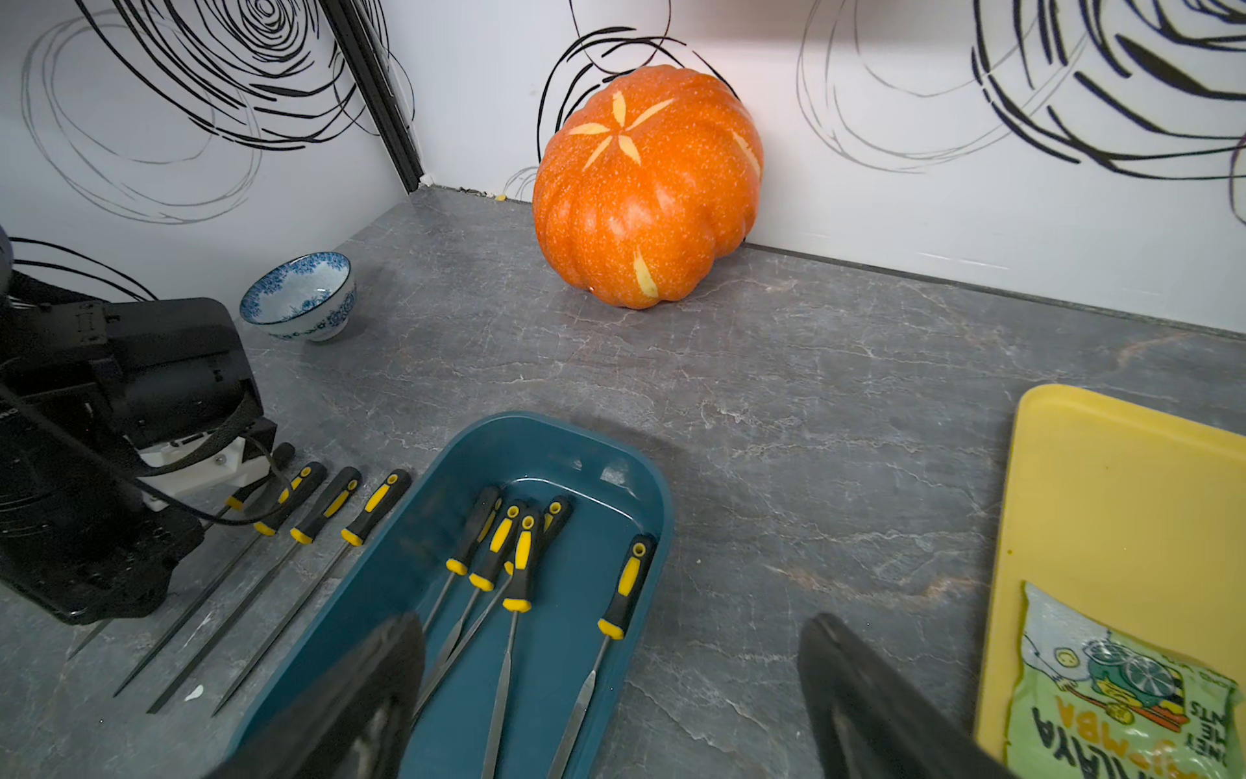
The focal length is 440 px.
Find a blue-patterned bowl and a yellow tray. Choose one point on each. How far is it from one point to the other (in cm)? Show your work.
Blue-patterned bowl: at (300, 285), depth ≈ 52.0 cm
Yellow tray: at (1123, 523), depth ≈ 27.3 cm
Gap in the image plane ≈ 71.8 cm
Depth gap = 52.0 − 27.3 = 24.7 cm
Total distance = √(gap in the image plane² + depth gap²) = √(71.8² + 24.7²) = 75.9 cm
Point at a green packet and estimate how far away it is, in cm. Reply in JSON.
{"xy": [1123, 709], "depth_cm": 21.6}
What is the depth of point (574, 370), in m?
0.424
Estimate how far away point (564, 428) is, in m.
0.300
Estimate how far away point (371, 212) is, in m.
0.734
